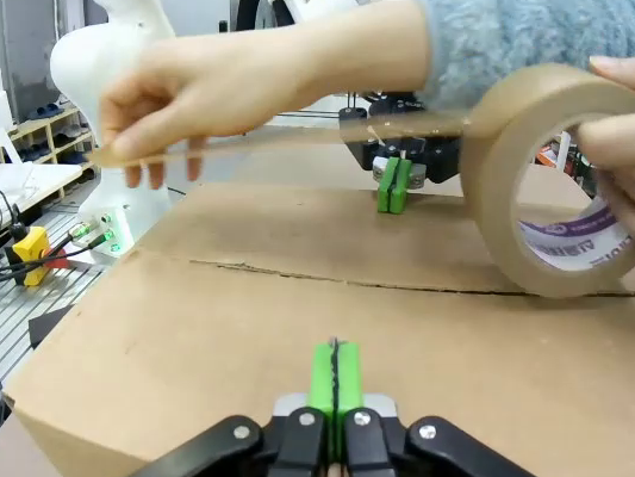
**Question:** Looking at this photo, would you say the spot at pixel (107,339) is nearer to the camera than the round tape roll at (549,181)? Reply YES or NO.
**Answer:** YES.

**Question:** Guess how far the spot at pixel (558,376) is from the lens. (Unit: centimeters)
**Answer:** 15.9 cm.

**Question:** ok so the spot at pixel (35,78) and the spot at pixel (322,347), which one is further away from the camera in this shot
**Answer:** The spot at pixel (35,78).

**Question:** Give me the depth of the spot at pixel (586,242). (Unit: centimeters)
**Answer:** 20.6 cm.

**Question:** Taking depth into account, what's the distance between the spot at pixel (586,242) and the round tape roll at (549,181) (centimeters)?
**Answer:** 52.3 cm.

**Question:** What depth does the camera see the spot at pixel (403,324) at (centimeters)?
**Answer:** 19.3 cm.

**Question:** So how far is the spot at pixel (107,339) from the spot at pixel (35,78) (centimeters)?
**Answer:** 344.0 cm.

